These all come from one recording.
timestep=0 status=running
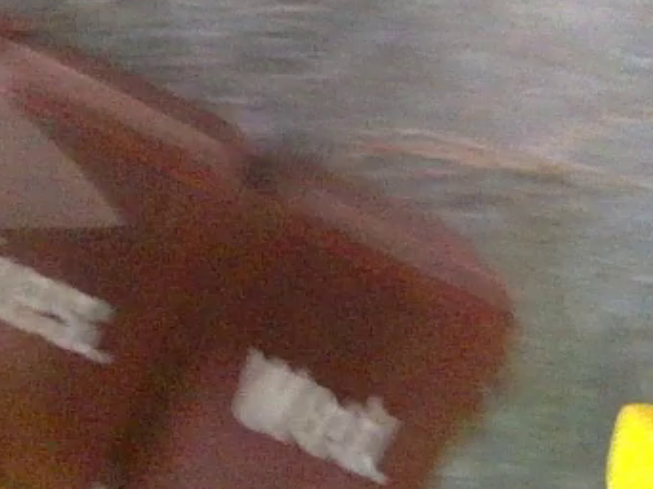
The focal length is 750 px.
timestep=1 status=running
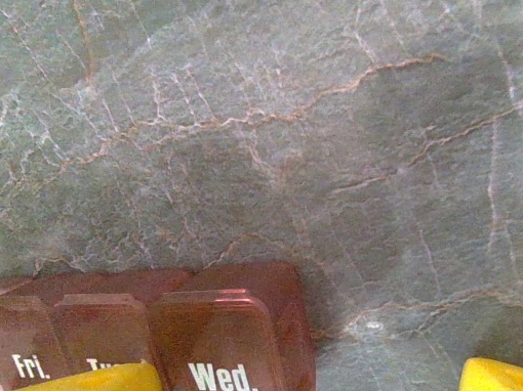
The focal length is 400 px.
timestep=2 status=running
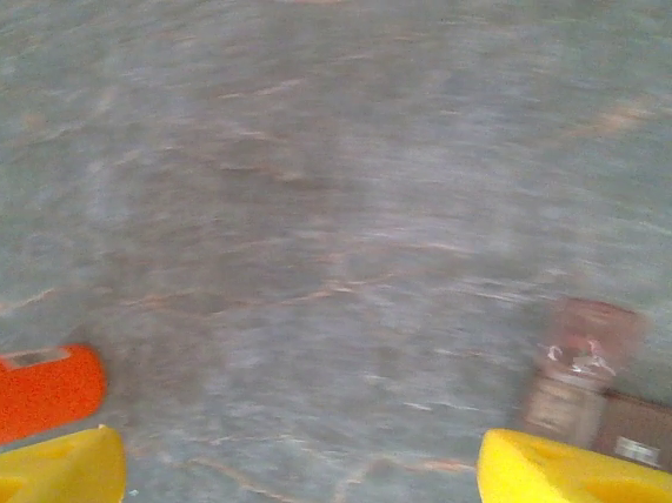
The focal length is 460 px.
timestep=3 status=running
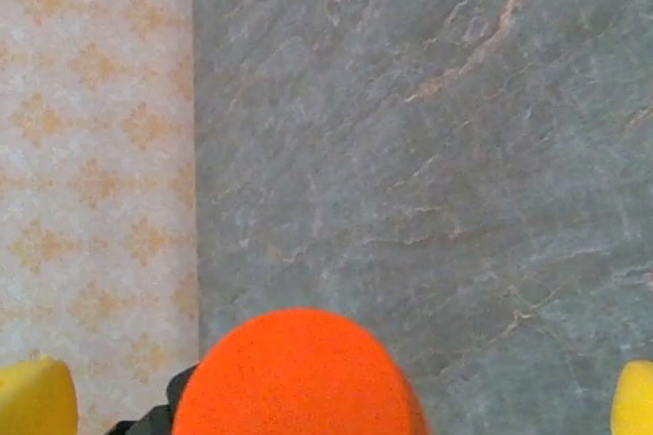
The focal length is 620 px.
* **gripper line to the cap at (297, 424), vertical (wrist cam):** down by 3 centimeters
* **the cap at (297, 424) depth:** 12 centimeters
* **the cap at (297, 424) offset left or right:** left by 1 centimeter
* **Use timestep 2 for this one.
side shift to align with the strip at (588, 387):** right by 13 centimeters
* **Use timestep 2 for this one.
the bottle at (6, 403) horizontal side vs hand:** left
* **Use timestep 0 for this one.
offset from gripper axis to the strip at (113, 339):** left by 2 centimeters and up by 3 centimeters
